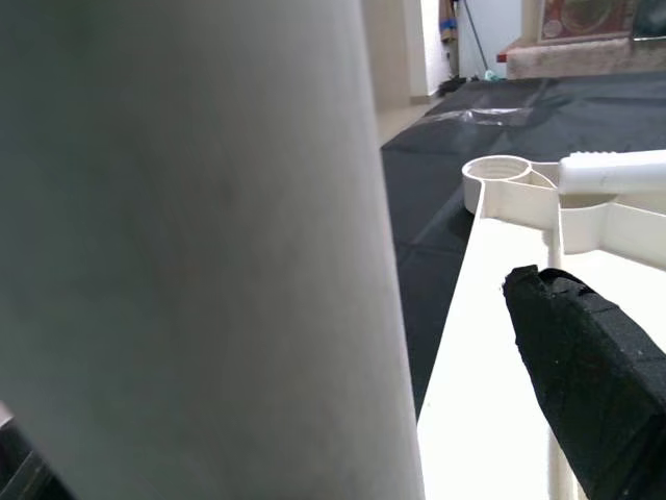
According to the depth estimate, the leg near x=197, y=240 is 3.9 cm from the camera.
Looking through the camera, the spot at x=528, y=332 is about 8.6 cm away.
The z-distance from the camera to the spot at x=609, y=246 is 29.7 cm.
